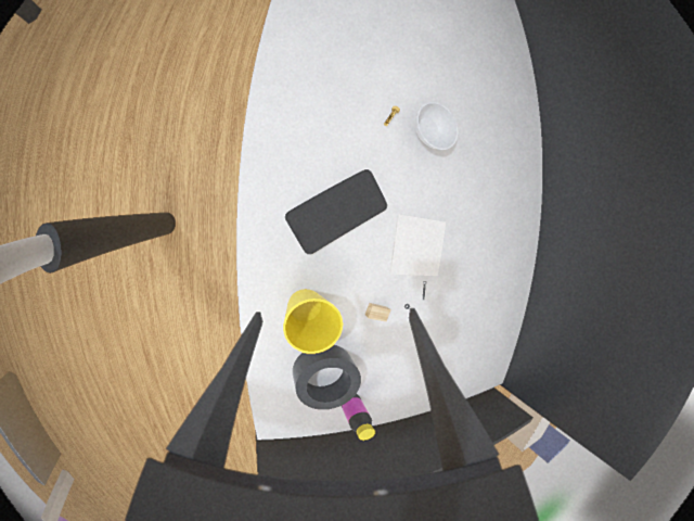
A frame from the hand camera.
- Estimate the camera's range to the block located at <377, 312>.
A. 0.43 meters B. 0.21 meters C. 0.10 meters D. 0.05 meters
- A
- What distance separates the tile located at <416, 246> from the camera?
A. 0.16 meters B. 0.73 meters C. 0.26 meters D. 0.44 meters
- D
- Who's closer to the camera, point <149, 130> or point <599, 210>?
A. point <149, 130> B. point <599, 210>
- B
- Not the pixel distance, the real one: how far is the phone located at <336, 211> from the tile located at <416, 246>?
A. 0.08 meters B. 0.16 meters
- B
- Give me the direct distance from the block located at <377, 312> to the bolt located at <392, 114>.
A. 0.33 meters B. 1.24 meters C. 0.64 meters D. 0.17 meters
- A
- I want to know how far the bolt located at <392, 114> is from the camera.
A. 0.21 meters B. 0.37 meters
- B
